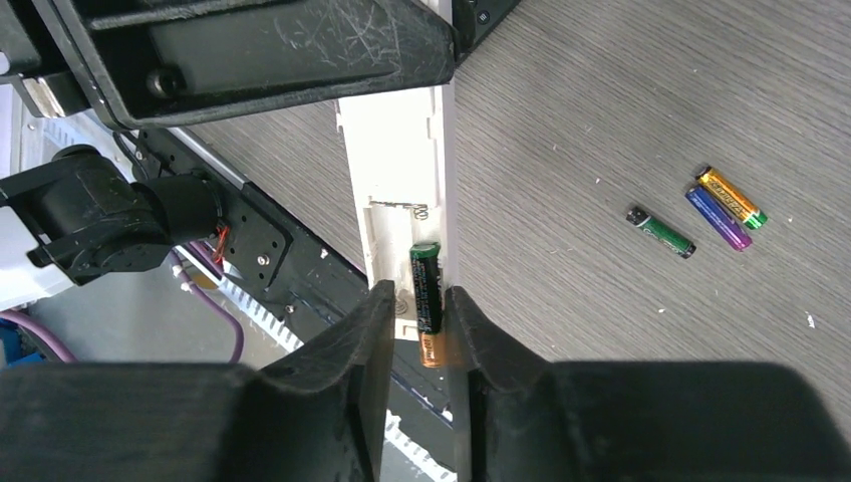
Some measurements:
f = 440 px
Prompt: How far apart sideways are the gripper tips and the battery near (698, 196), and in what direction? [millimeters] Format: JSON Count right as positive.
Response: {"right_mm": 158}

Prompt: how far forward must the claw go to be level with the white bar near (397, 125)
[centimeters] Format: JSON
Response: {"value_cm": 1.8}

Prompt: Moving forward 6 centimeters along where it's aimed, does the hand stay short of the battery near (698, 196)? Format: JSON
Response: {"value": true}

